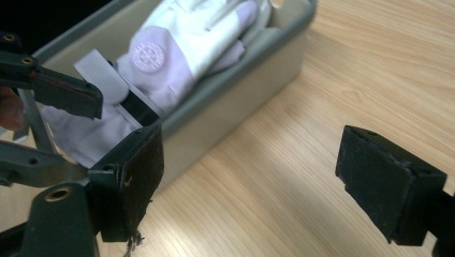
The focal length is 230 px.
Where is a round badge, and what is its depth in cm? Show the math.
Position in the image: (147, 51)
Endpoints: (132, 57), (163, 57)
Size in the image = 163 - 132 = 31 px
Physical size ≈ 2.8 cm
Distance = focal length · physical size / size in the image = 230 · 2.8 / 31 = 20.8 cm
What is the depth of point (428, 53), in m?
0.25
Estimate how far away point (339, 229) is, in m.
0.19
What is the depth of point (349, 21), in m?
0.29
